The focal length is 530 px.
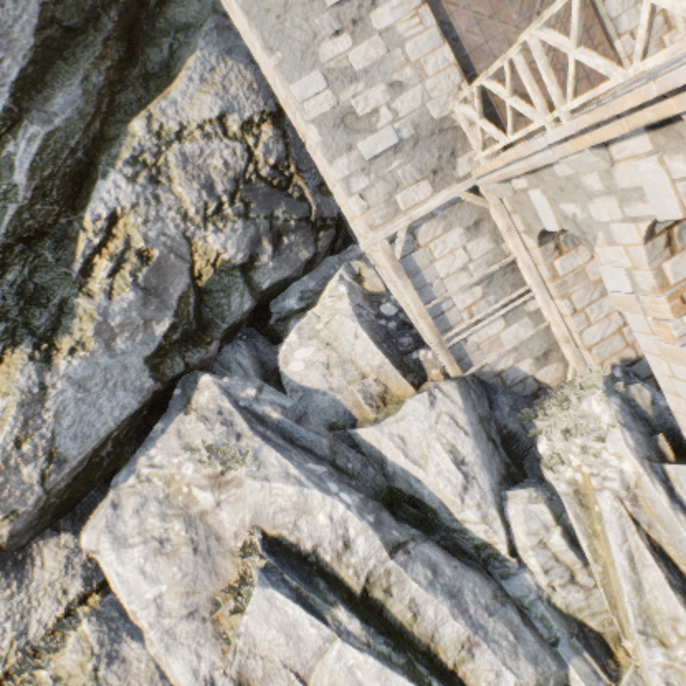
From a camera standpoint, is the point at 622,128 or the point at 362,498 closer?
the point at 622,128

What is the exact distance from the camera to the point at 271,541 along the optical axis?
895cm

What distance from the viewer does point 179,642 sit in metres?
8.82

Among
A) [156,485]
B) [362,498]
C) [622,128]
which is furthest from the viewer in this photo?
[156,485]

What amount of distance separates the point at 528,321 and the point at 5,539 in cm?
1079

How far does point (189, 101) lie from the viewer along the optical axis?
10.5 metres

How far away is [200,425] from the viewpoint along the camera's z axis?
9.92 m

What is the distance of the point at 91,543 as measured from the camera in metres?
9.81

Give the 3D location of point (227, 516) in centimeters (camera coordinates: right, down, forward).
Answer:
(-200, 301, 938)

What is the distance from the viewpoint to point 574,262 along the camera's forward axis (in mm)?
9793

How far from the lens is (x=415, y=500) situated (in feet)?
31.8

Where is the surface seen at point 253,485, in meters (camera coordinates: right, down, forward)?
(-1.50, 2.40, 9.10)

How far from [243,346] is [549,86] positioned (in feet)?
24.6

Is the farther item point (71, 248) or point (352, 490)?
point (71, 248)

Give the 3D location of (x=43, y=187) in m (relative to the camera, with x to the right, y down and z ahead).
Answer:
(-5.39, -2.82, 9.61)

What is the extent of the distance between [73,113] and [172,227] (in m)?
2.72

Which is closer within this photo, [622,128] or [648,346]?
[622,128]

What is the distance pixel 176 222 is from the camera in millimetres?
10345

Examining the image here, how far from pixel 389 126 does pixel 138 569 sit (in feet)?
29.5

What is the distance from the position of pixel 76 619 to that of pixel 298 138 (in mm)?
10184

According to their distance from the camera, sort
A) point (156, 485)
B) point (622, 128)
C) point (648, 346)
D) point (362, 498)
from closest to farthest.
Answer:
point (622, 128), point (648, 346), point (362, 498), point (156, 485)

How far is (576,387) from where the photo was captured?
1004 centimetres

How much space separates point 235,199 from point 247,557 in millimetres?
6783
